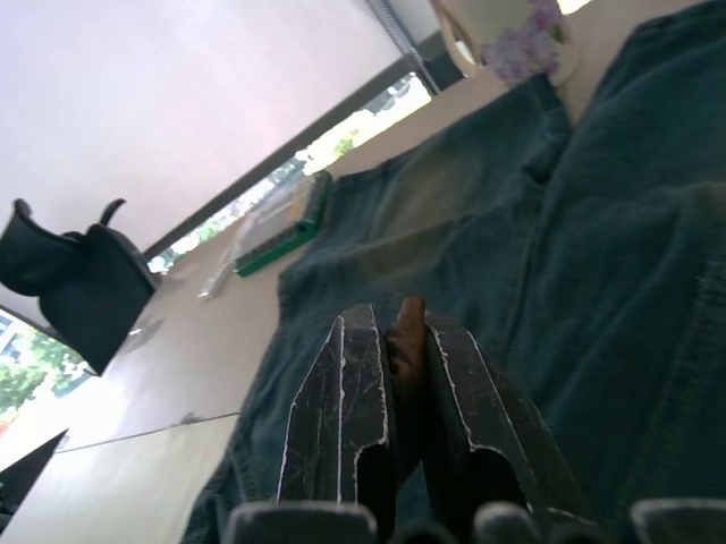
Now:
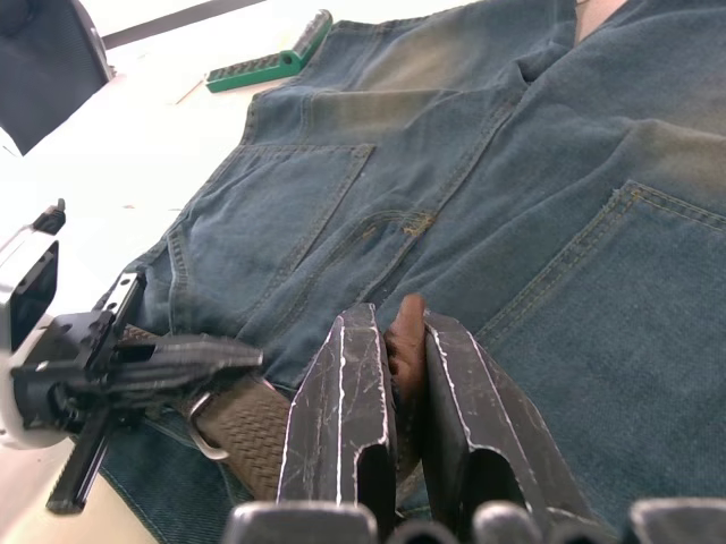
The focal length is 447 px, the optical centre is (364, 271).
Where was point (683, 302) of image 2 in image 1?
out of view
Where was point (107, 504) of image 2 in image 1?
out of view
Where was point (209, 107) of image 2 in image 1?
[243, 292]
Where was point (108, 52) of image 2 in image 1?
[150, 263]
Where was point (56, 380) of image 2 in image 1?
out of view
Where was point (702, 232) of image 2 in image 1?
out of view
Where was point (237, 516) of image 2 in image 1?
on the gripper
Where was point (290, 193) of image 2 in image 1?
hidden
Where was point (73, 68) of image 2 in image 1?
[125, 287]
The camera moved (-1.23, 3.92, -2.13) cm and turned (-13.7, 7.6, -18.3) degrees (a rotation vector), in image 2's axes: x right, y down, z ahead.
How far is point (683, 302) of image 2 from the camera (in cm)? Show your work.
In image 1: out of view, so can't triangulate
Estimated depth: about 18.5 cm
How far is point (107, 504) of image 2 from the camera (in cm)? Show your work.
In image 1: out of view, so can't triangulate
Estimated depth: about 21.8 cm
